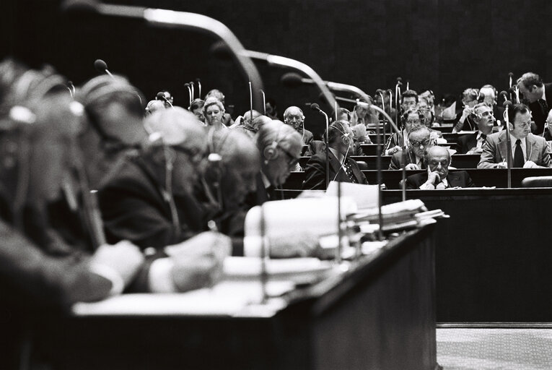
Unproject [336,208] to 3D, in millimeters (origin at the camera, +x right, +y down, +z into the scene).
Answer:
(213, 83, 5299)

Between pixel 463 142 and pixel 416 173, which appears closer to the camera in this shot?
pixel 416 173

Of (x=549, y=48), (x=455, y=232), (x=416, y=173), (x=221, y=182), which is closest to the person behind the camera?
(x=221, y=182)

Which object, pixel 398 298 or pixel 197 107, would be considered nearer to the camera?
pixel 398 298

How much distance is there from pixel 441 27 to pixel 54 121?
2324 centimetres

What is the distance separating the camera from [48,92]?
3.05 m

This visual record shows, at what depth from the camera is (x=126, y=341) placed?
2955 millimetres

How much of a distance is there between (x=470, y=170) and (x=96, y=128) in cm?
960

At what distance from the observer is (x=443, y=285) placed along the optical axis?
36.3ft

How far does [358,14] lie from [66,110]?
23182mm

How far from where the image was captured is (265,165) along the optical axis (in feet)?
23.1

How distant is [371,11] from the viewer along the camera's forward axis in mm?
25792

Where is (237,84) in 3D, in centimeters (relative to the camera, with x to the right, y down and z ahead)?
(-66, -171, 2557)

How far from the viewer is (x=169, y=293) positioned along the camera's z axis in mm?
3453

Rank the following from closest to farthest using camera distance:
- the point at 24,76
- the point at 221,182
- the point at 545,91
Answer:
the point at 24,76
the point at 221,182
the point at 545,91

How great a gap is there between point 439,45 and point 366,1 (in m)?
1.45

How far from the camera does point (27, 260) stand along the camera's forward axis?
267cm

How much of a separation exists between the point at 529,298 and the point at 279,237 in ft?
20.9

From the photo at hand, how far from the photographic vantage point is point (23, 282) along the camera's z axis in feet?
8.86

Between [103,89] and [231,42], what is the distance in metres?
0.44

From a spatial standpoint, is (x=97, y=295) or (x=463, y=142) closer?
(x=97, y=295)

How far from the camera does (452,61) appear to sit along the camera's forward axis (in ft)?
84.3

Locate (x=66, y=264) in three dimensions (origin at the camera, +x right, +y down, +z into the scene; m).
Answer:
(-0.40, 0.15, 2.85)
